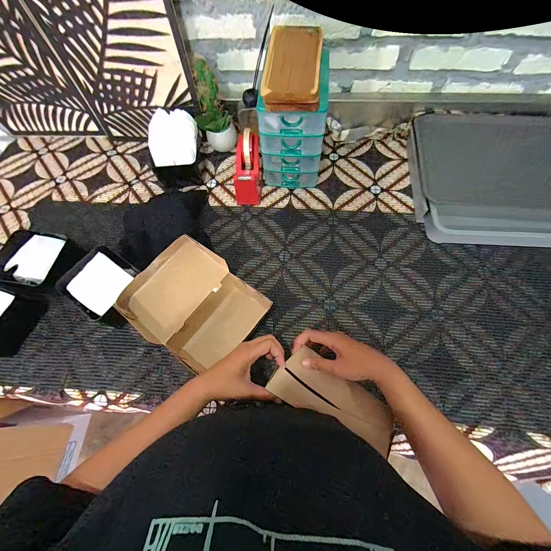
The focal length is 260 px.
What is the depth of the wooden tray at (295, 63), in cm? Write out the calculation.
Edges: (291, 25), (291, 111)
Actual size ≈ 16.1 cm
Size in the image = 111 - 25 = 86 px
Depth = focal length * actual size / size in the image = 260 * 16.1 / 86 = 48.7 cm
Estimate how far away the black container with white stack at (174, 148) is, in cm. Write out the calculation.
Edges: (170, 110), (176, 189)
Actual size ≈ 19.7 cm
Size in the image = sqrt((176 - 170)^2 + (189 - 110)^2) = 79 px
Depth = focal length * actual size / size in the image = 260 * 19.7 / 79 = 64.8 cm
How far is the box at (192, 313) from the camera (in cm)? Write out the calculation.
Edges: (147, 267), (237, 345)
Actual size ≈ 23.0 cm
Size in the image = sqrt((237 - 147)^2 + (345 - 267)^2) = 119 px
Depth = focal length * actual size / size in the image = 260 * 23.0 / 119 = 50.3 cm
